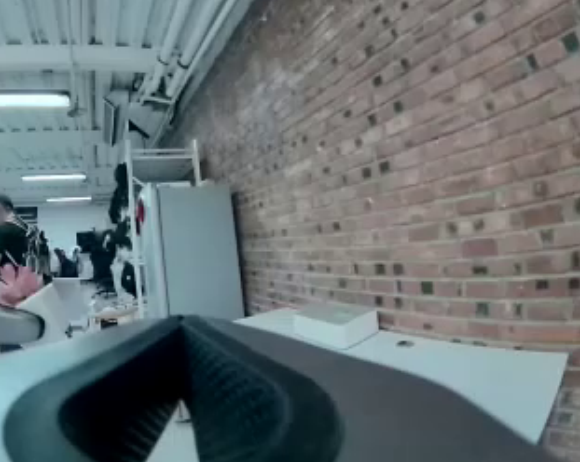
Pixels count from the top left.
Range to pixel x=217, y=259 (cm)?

Along the camera's viewing axis, pixel x=217, y=259 is 173.4 centimeters out.

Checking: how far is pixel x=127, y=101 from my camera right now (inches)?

Relative to the camera, pixel x=127, y=101 sits at a depth of 90.3 inches.

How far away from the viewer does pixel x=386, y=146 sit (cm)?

Measured from the camera, pixel x=386, y=146 is 100.3 centimeters away.

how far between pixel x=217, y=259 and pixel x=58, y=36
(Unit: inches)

The Euclidean distance from pixel x=217, y=259 to pixel x=58, y=36 measures 87.2 inches.

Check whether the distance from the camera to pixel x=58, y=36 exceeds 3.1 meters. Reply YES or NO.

NO

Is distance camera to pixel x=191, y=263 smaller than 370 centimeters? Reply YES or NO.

YES

